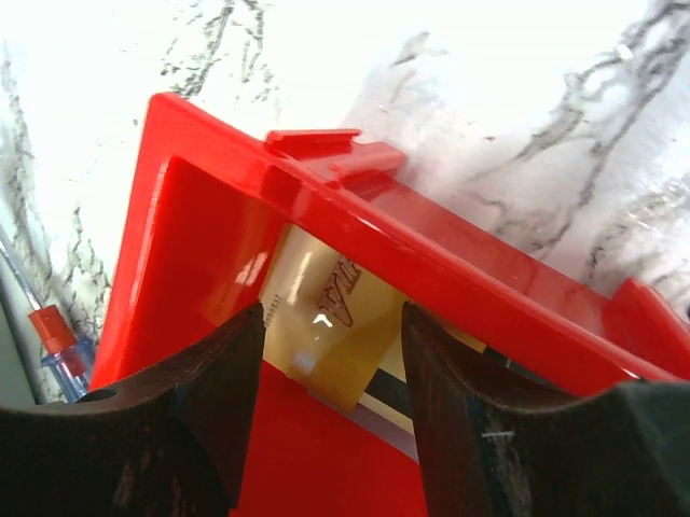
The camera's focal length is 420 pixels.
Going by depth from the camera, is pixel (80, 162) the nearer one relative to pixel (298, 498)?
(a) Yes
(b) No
b
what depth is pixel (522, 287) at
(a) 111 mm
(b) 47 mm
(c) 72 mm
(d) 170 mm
a
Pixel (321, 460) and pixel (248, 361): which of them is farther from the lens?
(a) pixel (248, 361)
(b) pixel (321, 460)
b
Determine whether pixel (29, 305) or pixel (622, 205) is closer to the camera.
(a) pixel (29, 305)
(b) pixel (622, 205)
b
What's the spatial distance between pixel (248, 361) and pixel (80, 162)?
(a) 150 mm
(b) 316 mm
a
